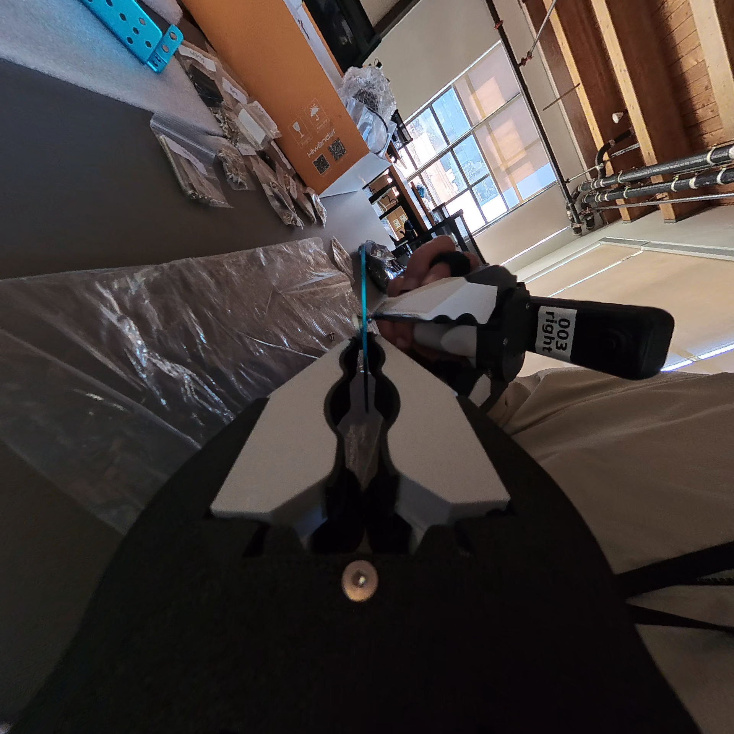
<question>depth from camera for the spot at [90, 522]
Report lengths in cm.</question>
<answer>The range from the camera to the spot at [90, 522] is 9 centimeters.</answer>
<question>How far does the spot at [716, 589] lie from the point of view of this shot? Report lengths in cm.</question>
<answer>Relative to the camera, the spot at [716, 589] sits at a depth of 18 centimeters.</answer>
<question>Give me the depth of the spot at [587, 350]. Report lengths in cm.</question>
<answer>The range from the camera to the spot at [587, 350] is 21 centimeters.</answer>
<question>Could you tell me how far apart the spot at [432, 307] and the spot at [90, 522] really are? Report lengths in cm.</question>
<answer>The distance from the spot at [432, 307] to the spot at [90, 522] is 16 centimeters.</answer>
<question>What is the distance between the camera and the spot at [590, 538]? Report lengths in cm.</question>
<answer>The z-distance from the camera to the spot at [590, 538] is 6 centimeters.</answer>
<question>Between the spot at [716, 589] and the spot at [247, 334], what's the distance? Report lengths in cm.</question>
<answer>Between the spot at [716, 589] and the spot at [247, 334], the distance is 32 centimeters.</answer>
